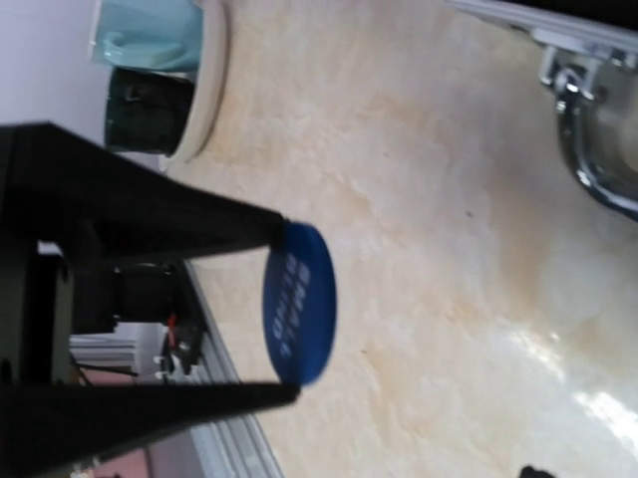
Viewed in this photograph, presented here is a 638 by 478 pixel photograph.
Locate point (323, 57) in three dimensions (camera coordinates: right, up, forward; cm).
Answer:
(0.6, 10.9, 29.4)

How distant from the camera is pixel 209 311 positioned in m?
0.46

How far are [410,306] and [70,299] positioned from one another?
0.14 m

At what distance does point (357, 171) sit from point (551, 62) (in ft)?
0.46

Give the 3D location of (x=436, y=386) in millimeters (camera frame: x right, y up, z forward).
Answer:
(49, -59, 196)

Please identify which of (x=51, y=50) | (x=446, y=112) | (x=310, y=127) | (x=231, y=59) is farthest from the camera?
(x=51, y=50)

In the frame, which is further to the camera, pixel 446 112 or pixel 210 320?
pixel 210 320

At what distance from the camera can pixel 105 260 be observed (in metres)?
0.17

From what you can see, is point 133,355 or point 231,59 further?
point 133,355

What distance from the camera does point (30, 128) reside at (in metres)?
0.12

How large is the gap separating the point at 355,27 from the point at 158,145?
1.009 ft

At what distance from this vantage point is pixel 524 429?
0.16 meters

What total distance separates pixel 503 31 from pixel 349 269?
13.6cm

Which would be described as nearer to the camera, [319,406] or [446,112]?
[446,112]

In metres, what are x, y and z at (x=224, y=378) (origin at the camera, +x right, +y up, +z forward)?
(-0.075, -0.118, 0.418)

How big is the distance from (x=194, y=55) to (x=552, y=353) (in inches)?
16.72

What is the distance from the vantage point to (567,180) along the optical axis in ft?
0.49

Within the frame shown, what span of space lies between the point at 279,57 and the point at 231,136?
0.10 meters

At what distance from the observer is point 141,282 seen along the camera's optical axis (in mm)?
512

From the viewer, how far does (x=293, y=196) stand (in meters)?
0.32

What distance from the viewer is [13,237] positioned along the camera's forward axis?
0.386 feet

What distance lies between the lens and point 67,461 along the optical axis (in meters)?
0.10

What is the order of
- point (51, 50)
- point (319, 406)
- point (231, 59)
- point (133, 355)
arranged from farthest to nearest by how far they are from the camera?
point (133, 355)
point (51, 50)
point (231, 59)
point (319, 406)
